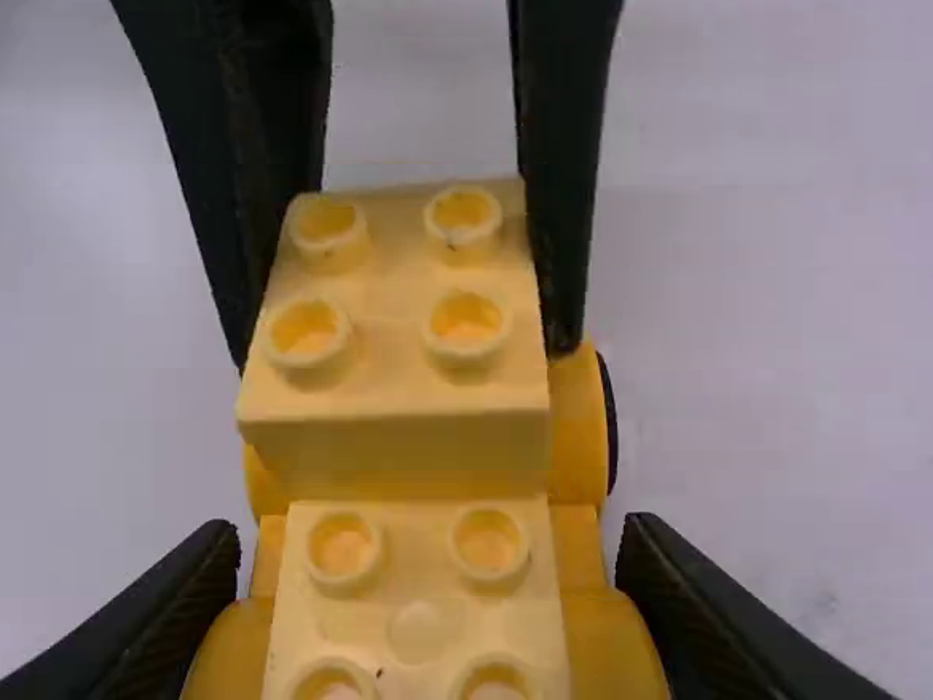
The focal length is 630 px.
Prompt: How much reach is still needed along the approach axis to get level with the dark wheel? Answer in centimeters.
Response: about 2.1 centimeters

Prompt: Exercise: find the lateral displacement from the fingertips to the block near (x=412, y=600). Answer in centimeters.
Response: left by 0.3 centimeters

Prompt: Could you tell me how far to the left or right the dark wheel is from the fingers? Answer in centimeters.
Response: right by 2.9 centimeters

Prompt: Looking at this photo, what's the depth of the block near (x=412, y=600)? Answer in centimeters.
Response: about 6.8 centimeters

